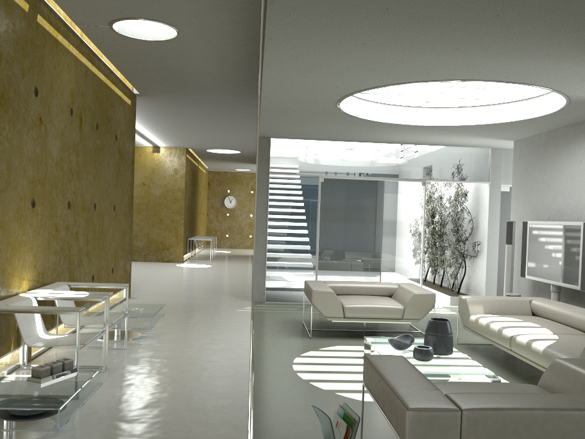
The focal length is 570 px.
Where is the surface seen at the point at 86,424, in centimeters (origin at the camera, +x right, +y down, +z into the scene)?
(-135, 134, 371)

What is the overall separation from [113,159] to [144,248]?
8574 millimetres

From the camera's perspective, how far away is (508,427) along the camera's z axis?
2522 millimetres

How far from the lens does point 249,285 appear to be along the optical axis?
11578mm

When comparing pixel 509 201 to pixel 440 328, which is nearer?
pixel 440 328

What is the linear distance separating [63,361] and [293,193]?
19.4 feet

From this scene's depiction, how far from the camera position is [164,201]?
53.3 feet

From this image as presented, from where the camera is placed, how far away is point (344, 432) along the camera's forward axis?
3.25 m

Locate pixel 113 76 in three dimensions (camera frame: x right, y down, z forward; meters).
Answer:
(-2.46, -1.97, 7.88)

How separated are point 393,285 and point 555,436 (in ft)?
16.1

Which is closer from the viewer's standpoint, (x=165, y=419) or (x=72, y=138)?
(x=165, y=419)

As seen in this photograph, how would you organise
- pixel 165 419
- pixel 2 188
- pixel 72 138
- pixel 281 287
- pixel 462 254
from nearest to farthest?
pixel 165 419 < pixel 2 188 < pixel 72 138 < pixel 281 287 < pixel 462 254

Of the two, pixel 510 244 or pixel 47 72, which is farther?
pixel 510 244

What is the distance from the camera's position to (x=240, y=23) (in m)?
5.66

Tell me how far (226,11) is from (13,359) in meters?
3.64

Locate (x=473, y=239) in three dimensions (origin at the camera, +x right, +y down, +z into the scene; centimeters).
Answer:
(324, 35, 1019)

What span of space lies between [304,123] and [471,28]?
4160 mm

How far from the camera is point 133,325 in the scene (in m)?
6.14

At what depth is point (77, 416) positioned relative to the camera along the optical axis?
12.6ft

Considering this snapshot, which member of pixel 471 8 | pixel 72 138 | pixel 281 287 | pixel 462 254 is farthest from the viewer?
pixel 462 254

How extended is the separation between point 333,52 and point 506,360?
3633 millimetres

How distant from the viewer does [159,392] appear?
4.43 meters

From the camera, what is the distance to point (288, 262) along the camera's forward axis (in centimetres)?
934
